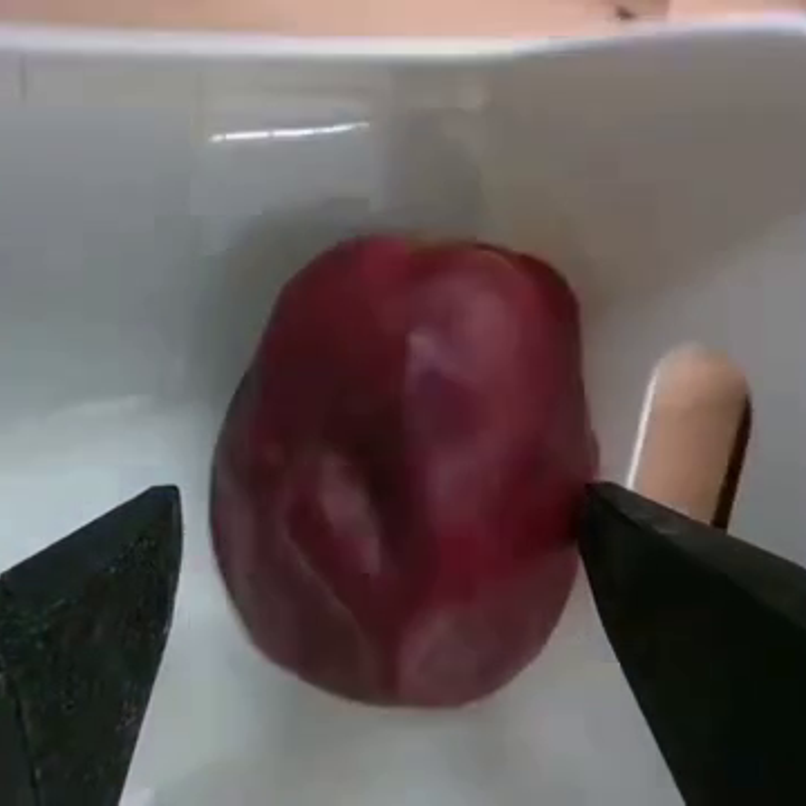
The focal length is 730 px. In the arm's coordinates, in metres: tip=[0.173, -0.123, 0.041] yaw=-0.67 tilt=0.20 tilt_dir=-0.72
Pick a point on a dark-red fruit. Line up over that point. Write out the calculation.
Dark-red fruit: at (399, 504)
Where the gripper would land: (400, 523)
Error right in the picture ≈ 0.000 m
Error up in the picture ≈ 0.004 m
Picture right, in the arm's axes = (cos(yaw), sin(yaw)) = (cos(-0.67), sin(-0.67)) = (0.784, -0.621)
Picture up, in the arm's axes = (-sin(yaw), cos(yaw)) = (0.621, 0.784)
Move = error right · picture right + error up · picture up = 0.000 · (0.784, -0.621) + 0.004 · (0.621, 0.784) = (0.002, 0.003) m
Target = tip + move = (0.173, -0.123) + (0.002, 0.003) = (0.175, -0.120) m
Length of the move = √(0.002² + 0.003²) = 0.004 m
Lined up before the move (within 0.02 m)? 0.004 < 0.02, so yes
